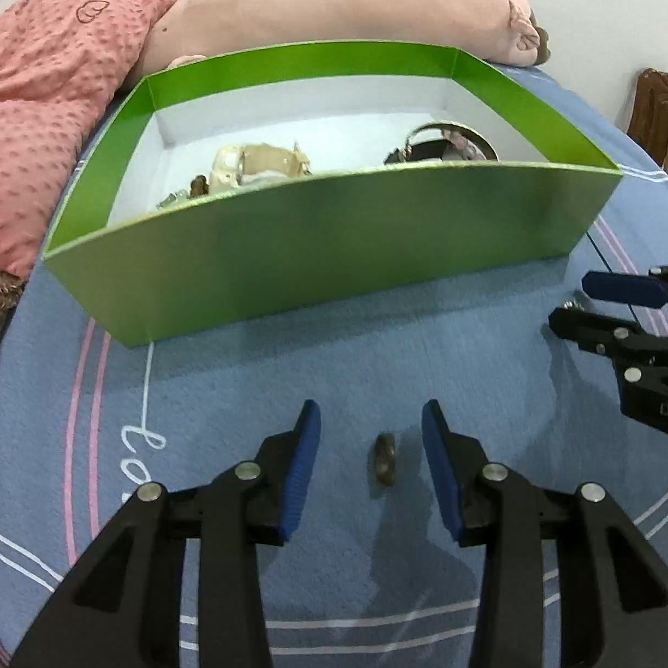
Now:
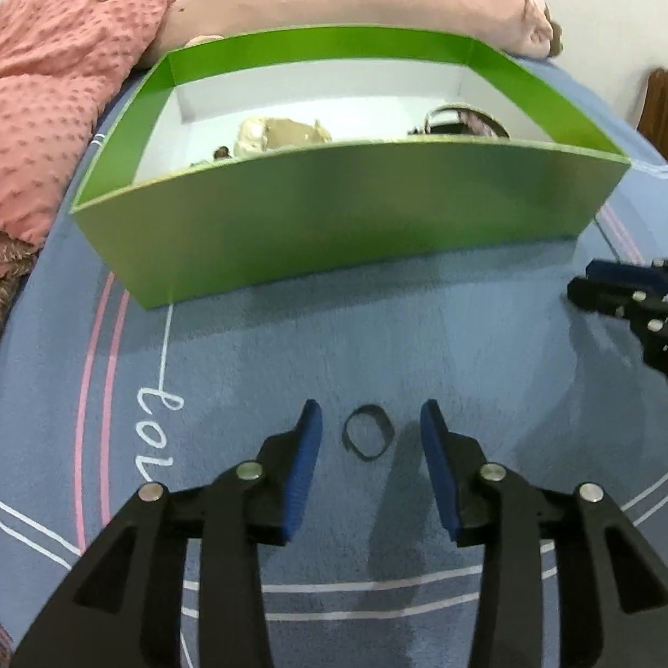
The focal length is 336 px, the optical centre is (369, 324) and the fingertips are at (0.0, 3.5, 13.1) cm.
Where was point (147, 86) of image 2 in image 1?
[123, 113]
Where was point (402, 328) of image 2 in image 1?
[384, 362]
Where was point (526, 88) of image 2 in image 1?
[513, 99]
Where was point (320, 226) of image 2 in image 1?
[301, 259]
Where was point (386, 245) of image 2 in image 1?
[368, 276]
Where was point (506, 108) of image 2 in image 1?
[492, 122]
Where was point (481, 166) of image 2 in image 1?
[469, 189]
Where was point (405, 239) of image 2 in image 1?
[388, 268]
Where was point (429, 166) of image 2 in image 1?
[416, 193]
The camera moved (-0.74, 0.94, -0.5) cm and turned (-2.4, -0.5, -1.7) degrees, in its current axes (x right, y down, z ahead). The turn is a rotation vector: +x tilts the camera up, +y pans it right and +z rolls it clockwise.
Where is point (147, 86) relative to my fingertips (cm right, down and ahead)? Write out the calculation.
In image 1: (123, 113)
Lens distortion: too large to triangulate
Depth by eye ≈ 13.5 cm
Right of the camera ≈ -14.0 cm
Down from the camera ≈ -15.0 cm
Offset = (right, down, depth) - fingertips = (-14.0, -15.0, 13.5) - (0.0, 3.5, 13.1) = (-14.0, -18.5, 0.4) cm
Between the fingers? no
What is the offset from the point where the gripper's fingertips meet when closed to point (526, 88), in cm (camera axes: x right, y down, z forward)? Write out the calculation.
In image 1: (513, 99)
Lens distortion: too large to triangulate
Depth by eye ≈ 19.3 cm
Right of the camera ≈ 12.3 cm
Down from the camera ≈ -18.4 cm
Offset = (right, down, depth) - fingertips = (12.3, -18.4, 19.3) - (0.0, 3.5, 13.1) = (12.3, -21.9, 6.2) cm
Between the fingers? no
